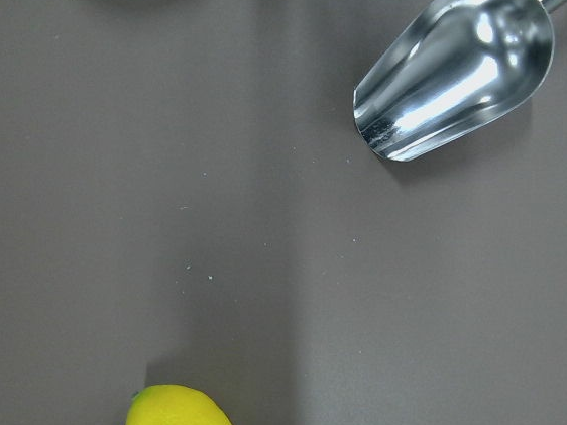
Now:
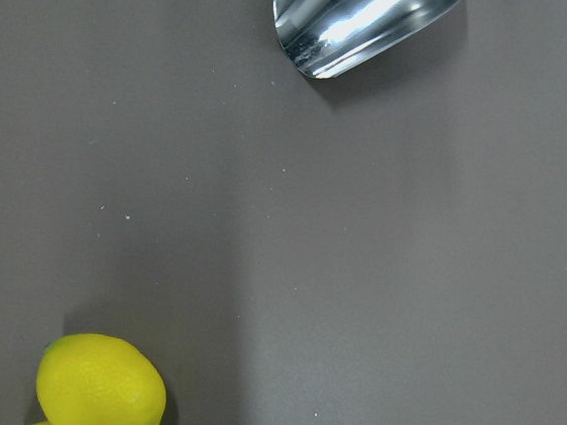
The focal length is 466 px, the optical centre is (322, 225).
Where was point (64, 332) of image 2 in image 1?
[147, 379]
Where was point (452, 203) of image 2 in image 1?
[513, 279]
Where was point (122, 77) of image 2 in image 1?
[213, 151]
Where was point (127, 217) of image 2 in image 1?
[210, 277]
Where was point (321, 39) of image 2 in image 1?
[395, 125]
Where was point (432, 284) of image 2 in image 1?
[491, 355]
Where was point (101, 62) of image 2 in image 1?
[195, 137]
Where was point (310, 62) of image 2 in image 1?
[383, 145]
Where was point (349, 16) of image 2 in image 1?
[423, 105]
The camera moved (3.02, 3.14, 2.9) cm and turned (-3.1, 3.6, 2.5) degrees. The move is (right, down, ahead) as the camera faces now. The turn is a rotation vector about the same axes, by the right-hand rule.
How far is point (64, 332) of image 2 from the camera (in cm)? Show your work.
Match in image 1: (147, 379)
Lens distortion: small
Corrected for the turn = (147, 379) rotated by (3.1, -3.6, -2.5) degrees = (123, 363)
Shift in x = 123 − 64 = 59 px
Pixels from centre = 123 − 322 = -199 px
Depth = (focal length × move right − pixels from centre × move ahead) / shift = (466 × 3.02 − (-199) × 2.9) / 59 = (1407.32 − (-577.1)) / 59 = 1984.42 / 59 = 33.6 cm
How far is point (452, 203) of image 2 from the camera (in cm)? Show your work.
Match in image 1: (513, 279)
Lens distortion: small
Corrected for the turn = (513, 279) rotated by (3.1, -3.6, -2.5) degrees = (480, 245)
Shift in y = 245 − 203 = 42 px
Pixels from centre = 245 − 225 = 20 px
Depth = (focal length × move down − pixels from centre × move ahead) / shift = (466 × 3.14 − 20 × 2.9) / 42 = (1463.24 − 58) / 42 = 1405.24 / 42 = 33.5 cm
